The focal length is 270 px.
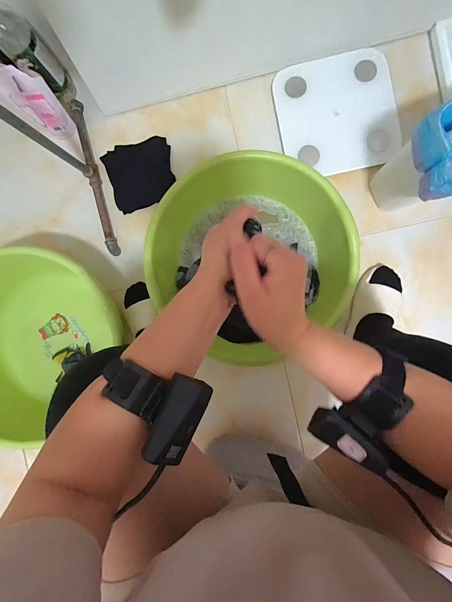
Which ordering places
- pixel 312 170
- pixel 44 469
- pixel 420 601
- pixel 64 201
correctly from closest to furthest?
1. pixel 420 601
2. pixel 44 469
3. pixel 312 170
4. pixel 64 201

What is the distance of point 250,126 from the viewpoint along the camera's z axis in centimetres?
73.0

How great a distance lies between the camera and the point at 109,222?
2.422ft

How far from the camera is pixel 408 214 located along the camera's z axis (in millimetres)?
692

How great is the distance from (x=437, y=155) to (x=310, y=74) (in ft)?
1.38

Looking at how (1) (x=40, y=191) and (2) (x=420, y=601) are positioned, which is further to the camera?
(1) (x=40, y=191)

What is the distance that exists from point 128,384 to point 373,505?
34.1cm

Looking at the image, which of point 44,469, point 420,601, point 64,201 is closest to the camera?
point 420,601

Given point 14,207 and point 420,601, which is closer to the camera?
point 420,601

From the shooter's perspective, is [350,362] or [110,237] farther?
[110,237]

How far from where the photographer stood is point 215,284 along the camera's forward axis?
260mm

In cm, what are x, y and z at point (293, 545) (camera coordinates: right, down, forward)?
(4.9, 17.8, 19.7)

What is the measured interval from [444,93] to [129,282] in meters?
0.94

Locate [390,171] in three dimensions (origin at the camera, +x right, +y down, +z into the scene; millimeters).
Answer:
(411, -325, 677)

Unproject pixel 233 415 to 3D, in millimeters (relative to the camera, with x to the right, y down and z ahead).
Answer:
(22, 331, 783)

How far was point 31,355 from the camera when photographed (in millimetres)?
793

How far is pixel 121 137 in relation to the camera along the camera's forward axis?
2.387 ft

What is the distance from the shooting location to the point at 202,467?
0.42 meters

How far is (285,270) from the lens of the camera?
9.69 inches

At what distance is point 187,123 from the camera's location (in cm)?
73.5

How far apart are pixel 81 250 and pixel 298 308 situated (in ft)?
2.17

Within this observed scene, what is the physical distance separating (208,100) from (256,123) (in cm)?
14.6

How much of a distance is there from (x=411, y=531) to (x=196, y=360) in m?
0.31
